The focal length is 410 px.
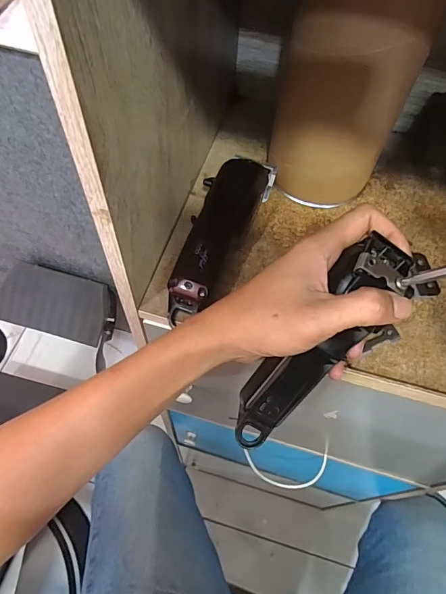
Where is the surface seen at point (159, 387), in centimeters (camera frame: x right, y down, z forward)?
(-4.3, 6.2, 28.2)

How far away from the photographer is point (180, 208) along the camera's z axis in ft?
1.251

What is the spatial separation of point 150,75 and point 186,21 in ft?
0.205

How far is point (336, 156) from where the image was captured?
0.348 m

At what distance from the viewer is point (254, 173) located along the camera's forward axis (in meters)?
0.362

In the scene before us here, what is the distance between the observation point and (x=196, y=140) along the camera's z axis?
1.223 ft

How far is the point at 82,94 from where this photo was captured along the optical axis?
0.576 feet

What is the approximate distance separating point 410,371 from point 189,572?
39.3 centimetres

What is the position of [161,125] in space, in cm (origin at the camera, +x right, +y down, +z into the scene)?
(-4.1, -11.5, 27.9)

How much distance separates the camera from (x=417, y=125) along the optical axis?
0.439 metres

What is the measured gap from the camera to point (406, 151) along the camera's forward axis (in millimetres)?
438

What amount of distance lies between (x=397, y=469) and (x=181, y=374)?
0.599 metres

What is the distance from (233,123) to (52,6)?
336 mm

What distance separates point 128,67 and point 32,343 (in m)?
1.195

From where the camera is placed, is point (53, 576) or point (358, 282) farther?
point (53, 576)

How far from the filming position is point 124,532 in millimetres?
541

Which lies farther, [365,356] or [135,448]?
[135,448]

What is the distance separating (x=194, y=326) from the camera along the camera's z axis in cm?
28.5

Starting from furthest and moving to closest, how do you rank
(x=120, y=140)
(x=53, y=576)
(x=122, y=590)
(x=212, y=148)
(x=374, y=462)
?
(x=53, y=576) > (x=374, y=462) > (x=122, y=590) > (x=212, y=148) > (x=120, y=140)

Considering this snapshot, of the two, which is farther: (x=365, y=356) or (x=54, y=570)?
(x=54, y=570)

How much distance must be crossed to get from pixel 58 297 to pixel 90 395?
2.529 ft

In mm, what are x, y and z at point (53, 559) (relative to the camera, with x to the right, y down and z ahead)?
(-382, 595, 937)

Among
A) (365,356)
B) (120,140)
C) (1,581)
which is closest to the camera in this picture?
(120,140)
